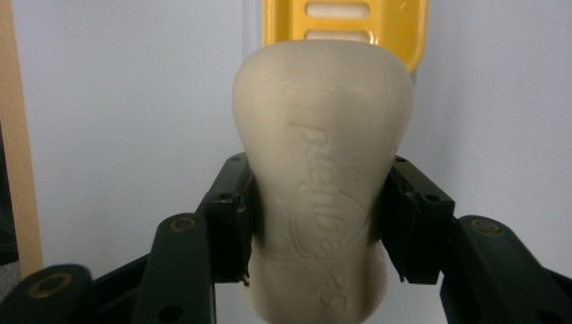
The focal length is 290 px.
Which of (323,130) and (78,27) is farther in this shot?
(78,27)

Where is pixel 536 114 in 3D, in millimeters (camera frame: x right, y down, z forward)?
(189, -37, 218)

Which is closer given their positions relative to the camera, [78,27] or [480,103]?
[78,27]

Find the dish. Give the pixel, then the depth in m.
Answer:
[347, 27], 0.188 m

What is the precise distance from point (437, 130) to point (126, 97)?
0.222m

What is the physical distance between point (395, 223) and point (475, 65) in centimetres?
19.0

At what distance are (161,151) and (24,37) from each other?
0.109 meters

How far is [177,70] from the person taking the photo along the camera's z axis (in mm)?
196

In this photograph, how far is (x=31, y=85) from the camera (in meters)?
0.192

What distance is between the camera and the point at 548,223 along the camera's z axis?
9.22 inches

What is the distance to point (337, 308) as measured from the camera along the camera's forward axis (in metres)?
0.078

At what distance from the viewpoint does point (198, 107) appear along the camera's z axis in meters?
0.201

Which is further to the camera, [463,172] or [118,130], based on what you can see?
[463,172]

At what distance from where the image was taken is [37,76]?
0.191m

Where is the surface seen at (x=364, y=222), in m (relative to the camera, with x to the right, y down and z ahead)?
(0.021, 0.015, 0.076)

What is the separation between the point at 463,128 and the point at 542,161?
0.235ft

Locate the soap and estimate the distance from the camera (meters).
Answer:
[321, 177], 0.068 meters

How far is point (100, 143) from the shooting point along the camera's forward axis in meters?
0.201

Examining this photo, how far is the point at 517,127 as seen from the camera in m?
0.219
